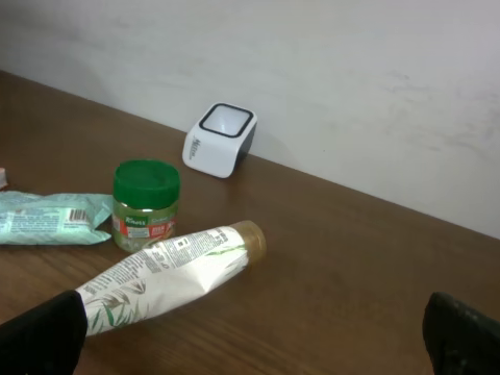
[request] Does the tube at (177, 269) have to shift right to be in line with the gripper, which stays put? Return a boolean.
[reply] True
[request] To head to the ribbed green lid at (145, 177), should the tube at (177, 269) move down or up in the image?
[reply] Up.
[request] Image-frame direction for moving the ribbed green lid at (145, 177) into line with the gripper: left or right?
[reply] Right.
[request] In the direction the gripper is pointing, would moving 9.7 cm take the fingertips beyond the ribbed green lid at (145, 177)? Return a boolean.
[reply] False
